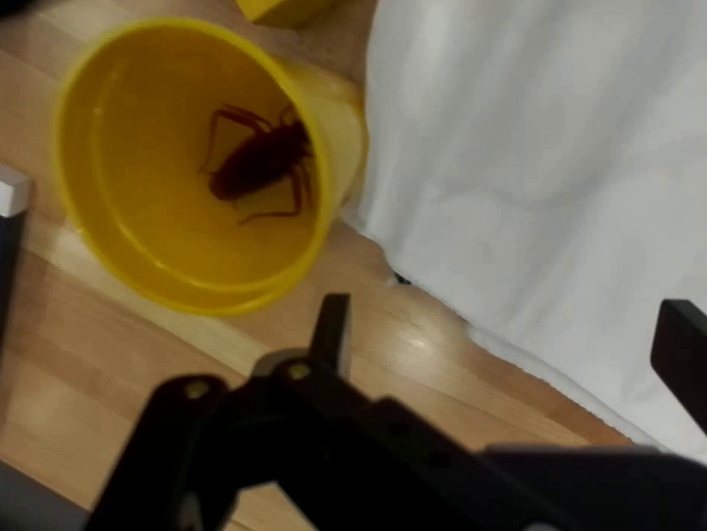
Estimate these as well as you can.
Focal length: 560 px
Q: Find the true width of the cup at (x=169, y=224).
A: about 87 mm
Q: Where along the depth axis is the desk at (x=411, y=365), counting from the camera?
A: about 316 mm
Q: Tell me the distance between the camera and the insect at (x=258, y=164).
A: about 248 mm
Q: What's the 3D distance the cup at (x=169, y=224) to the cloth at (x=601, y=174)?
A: about 188 mm
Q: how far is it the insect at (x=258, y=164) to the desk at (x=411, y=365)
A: about 141 mm
